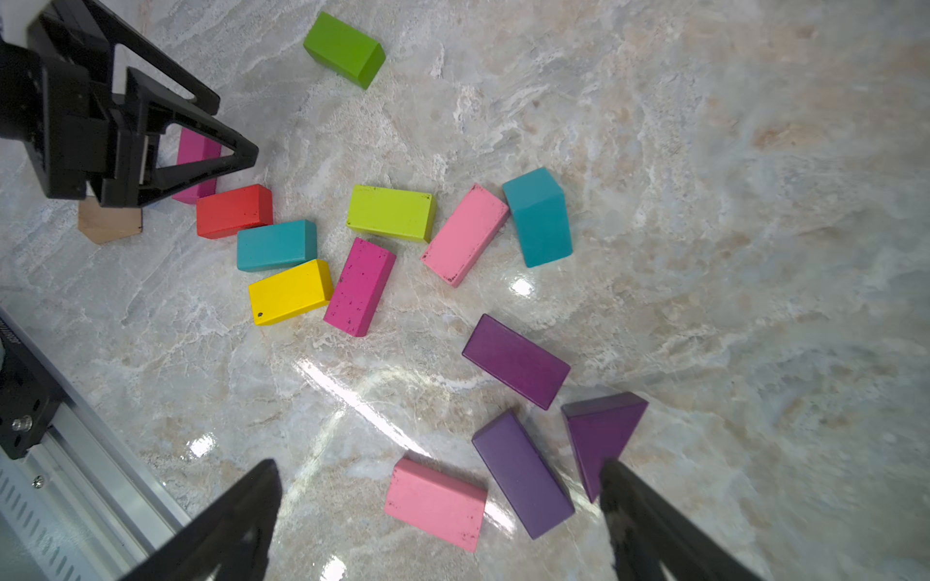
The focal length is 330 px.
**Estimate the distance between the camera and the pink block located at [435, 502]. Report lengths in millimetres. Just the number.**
200

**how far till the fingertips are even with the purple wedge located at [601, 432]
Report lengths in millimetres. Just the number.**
60

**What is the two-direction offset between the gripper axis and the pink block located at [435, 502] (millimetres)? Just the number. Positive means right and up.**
(-7, -110)

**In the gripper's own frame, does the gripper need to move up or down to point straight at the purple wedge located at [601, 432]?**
down

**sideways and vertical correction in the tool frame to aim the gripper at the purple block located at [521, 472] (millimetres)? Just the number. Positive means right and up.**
(+44, -86)

